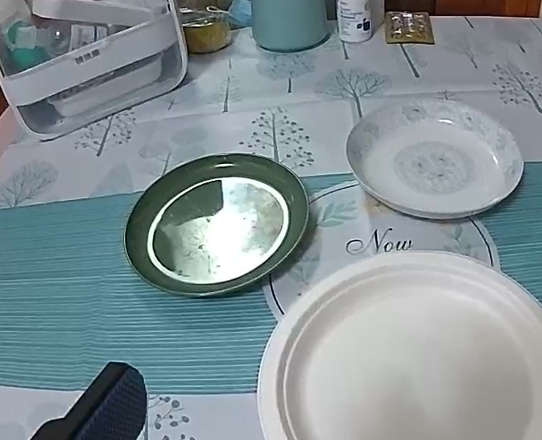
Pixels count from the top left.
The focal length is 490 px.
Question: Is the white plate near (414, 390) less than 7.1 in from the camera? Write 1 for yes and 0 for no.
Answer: 0

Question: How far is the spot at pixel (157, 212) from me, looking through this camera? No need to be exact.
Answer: 19 in.

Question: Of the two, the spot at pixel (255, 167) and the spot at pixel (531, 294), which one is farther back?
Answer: The spot at pixel (255, 167).

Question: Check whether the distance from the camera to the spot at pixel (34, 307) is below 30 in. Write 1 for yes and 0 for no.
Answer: 1

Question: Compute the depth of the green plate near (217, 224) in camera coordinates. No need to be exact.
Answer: 18 in.

